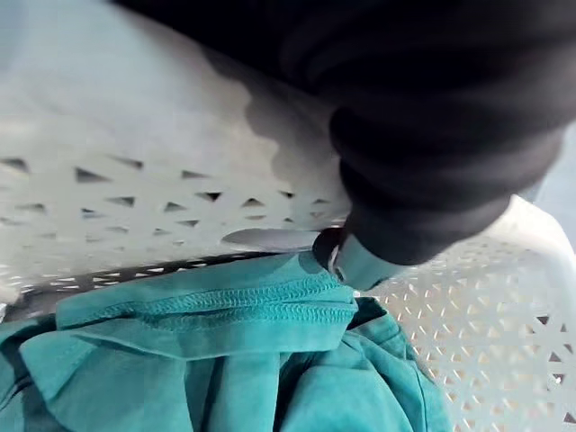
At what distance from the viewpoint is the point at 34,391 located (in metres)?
0.107

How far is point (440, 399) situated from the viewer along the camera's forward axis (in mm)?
155

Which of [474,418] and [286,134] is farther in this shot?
[474,418]

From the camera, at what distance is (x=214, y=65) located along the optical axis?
1.71 inches

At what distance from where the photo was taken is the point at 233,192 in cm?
7.2

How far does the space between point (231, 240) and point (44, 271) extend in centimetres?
7.6

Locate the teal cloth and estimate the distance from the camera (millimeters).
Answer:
[226, 359], 115 millimeters

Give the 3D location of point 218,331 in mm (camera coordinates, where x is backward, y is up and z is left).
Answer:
(-115, -45, 33)

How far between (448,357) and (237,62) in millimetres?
220

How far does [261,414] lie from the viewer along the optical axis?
112 millimetres

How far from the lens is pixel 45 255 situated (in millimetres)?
93

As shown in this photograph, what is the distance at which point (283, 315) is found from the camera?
0.122 m

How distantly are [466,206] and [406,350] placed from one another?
0.142 meters

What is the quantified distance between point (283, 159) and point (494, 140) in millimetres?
40

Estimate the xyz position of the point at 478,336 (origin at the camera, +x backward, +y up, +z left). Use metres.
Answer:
(-0.181, -0.073, -0.121)

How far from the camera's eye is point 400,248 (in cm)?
6.7

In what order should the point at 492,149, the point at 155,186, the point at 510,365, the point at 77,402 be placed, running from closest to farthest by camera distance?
the point at 492,149 → the point at 155,186 → the point at 77,402 → the point at 510,365
